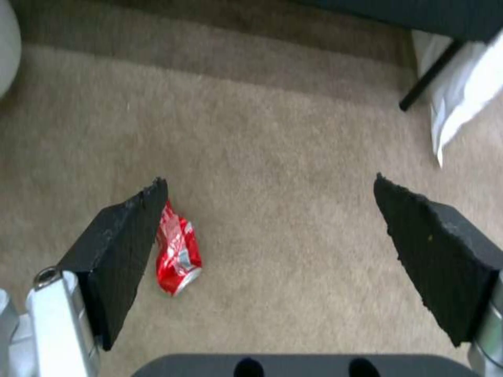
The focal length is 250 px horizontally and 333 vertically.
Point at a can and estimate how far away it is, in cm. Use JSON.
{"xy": [177, 251], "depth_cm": 40.9}
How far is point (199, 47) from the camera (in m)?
0.601
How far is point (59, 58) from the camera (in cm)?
51.5
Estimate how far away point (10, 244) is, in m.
0.398
